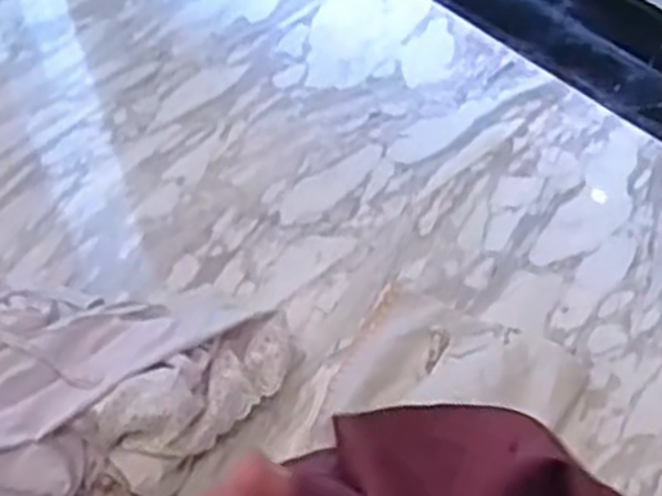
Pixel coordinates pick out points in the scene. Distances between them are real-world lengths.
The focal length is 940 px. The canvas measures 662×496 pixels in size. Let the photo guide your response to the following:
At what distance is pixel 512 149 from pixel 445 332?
0.37m

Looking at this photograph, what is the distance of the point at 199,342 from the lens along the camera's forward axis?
3.789 ft

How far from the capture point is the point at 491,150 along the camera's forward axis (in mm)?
1439

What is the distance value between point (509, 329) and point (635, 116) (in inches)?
18.98

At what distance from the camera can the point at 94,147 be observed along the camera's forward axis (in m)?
1.48

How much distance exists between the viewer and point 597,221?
4.403ft

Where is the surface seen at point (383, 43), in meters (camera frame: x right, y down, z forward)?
(0.092, -0.347, 1.587)

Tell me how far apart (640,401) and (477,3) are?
80.5 cm

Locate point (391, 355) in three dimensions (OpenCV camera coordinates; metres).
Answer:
(0.080, 0.139, 1.214)

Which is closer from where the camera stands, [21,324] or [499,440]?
[499,440]

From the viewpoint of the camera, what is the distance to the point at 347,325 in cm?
126.1

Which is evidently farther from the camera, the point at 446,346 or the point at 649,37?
the point at 649,37

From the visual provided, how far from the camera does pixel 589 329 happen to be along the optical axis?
48.38 inches

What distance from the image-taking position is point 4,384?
43.18 inches

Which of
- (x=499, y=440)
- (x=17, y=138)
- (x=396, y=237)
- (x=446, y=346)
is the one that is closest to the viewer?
(x=499, y=440)

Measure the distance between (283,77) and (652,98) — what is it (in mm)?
602

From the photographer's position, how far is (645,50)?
150.7cm

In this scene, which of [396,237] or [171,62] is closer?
[396,237]

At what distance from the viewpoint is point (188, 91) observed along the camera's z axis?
1548 millimetres

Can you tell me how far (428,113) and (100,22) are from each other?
0.59m

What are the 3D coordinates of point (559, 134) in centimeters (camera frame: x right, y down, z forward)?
(36.2, -18.0, 144.8)

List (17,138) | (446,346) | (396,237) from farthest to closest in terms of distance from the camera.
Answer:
(17,138)
(396,237)
(446,346)

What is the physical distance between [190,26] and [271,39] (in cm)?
14.1
